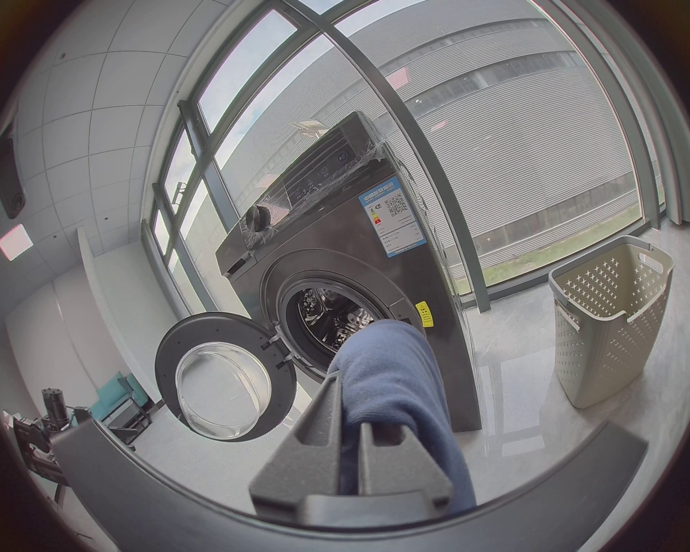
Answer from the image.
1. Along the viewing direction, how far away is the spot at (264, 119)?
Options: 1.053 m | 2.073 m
1.053 m
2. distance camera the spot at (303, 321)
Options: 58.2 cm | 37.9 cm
58.2 cm
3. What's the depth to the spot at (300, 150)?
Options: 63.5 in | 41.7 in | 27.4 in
41.7 in
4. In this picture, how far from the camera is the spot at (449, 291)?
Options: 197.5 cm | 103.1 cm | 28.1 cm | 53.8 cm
28.1 cm
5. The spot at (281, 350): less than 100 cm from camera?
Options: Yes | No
Yes
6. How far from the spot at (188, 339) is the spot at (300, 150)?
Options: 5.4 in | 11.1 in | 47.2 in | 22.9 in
47.2 in
